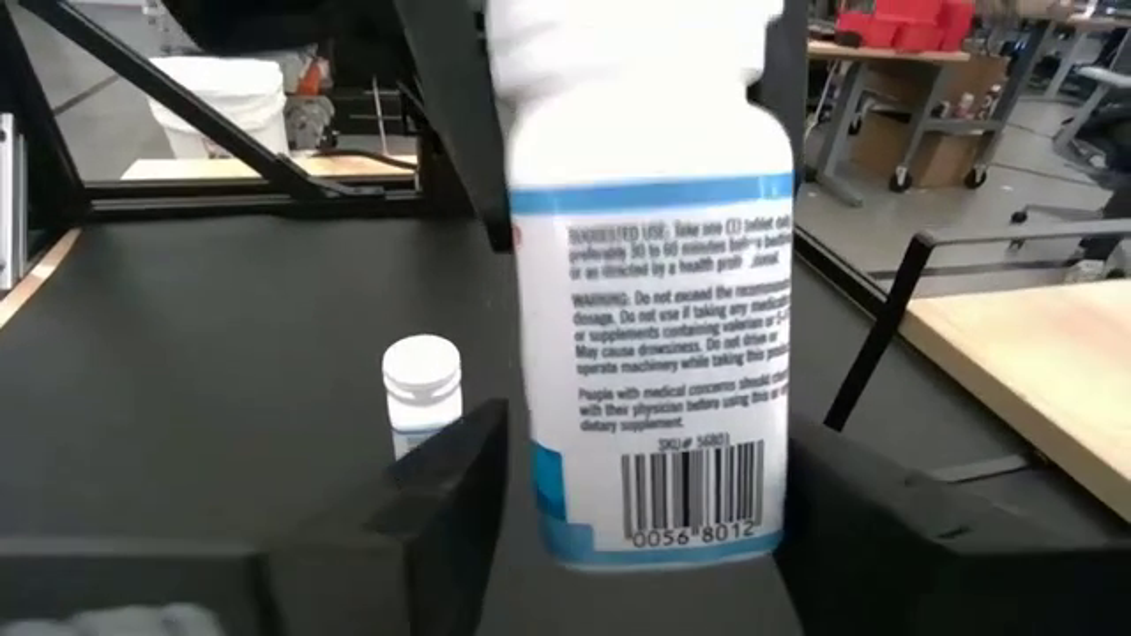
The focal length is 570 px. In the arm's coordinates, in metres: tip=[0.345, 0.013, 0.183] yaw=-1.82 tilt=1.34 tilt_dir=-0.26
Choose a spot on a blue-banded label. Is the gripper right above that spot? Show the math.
Blue-banded label: pixel (654, 354)
Spot straight below the gripper: (623, 417)
Offset right in the picture ≈ 0.000 m
Offset up in the picture ≈ -0.020 m (as if seen from straight overhead; perspective puts the point's pixel above the landing spot)
Picture right, in the arm's axes = (cos(yaw), sin(yaw)) = (cos(-1.82), sin(-1.82)) = (-0.247, -0.969)
Picture up, in the arm's axes = (-sin(yaw), cos(yaw)) = (0.969, -0.247)
Move = offset right × picture right + offset up × picture up = 0.000 × (-0.247, -0.969) + (-0.020) × (0.969, -0.247) = (-0.019, 0.005) m
Target = tip + move = (0.345, 0.013) + (-0.019, 0.005) = (0.326, 0.018) m
Distance to move = √((-0.019)² + 0.005²) = 0.01965 m
Lined up (within 0.02 m)? 0.01965 < 0.02, so yes
